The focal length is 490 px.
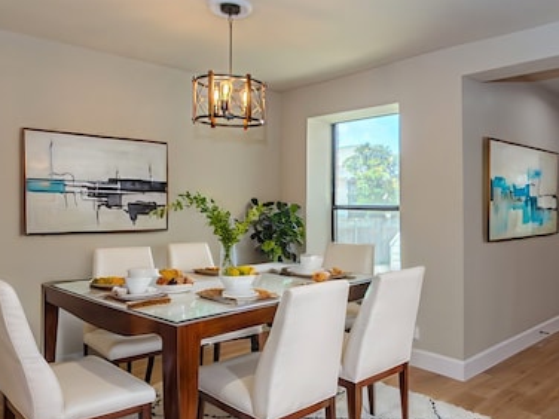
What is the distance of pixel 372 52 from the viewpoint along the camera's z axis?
136 inches

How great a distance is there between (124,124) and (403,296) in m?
2.59

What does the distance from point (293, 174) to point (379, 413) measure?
98.1 inches

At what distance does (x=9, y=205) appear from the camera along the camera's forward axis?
3.42 meters

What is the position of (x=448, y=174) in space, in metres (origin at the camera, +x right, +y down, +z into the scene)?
(1.20, -0.25, 3.34)

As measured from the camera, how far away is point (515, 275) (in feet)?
12.5

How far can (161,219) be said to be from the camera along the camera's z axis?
13.2 ft

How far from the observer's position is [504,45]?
301 centimetres

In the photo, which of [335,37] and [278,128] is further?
[278,128]

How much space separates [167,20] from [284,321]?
2067mm

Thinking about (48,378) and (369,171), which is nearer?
(48,378)

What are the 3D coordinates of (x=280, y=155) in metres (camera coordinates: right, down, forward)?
(0.02, -0.53, 4.81)

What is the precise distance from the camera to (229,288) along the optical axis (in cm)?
222

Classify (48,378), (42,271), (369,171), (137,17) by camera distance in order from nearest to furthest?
(48,378) → (137,17) → (42,271) → (369,171)

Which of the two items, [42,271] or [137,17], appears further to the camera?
[42,271]

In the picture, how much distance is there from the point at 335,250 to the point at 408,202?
681 mm

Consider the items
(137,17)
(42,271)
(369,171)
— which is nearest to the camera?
(137,17)

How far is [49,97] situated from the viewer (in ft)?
11.6

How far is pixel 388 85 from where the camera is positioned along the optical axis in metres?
3.77

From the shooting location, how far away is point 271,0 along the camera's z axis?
264cm

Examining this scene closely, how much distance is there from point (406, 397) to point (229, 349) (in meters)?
1.98

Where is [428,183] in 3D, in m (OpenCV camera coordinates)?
(1.10, -0.19, 3.48)

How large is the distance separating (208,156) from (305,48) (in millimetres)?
1365
